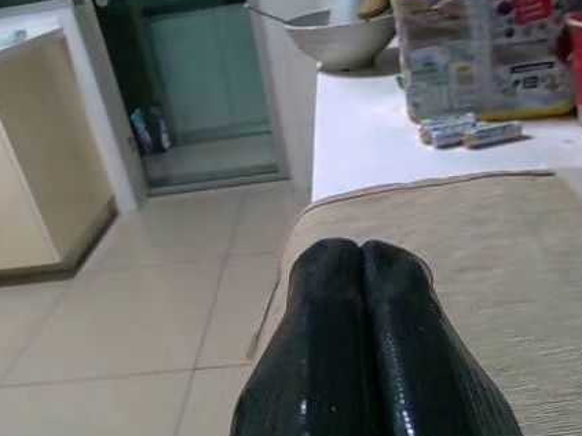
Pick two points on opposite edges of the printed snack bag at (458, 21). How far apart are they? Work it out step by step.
True span ≈ 13.6 cm
Opposite edges: (397, 30), (569, 7)
Span in the image = √((569 - 397)² + (30 - 7)²) = 174 px
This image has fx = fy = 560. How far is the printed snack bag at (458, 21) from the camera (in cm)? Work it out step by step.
Distance from the camera = focal length · true span / span in the image = 560 · 13.6 / 174 = 43.8 cm
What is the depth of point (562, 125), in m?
0.46
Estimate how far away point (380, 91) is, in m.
0.63
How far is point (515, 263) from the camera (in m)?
0.29
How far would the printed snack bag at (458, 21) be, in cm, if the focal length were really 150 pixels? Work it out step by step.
Distance from the camera = focal length · true span / span in the image = 150 · 13.6 / 174 = 11.7 cm
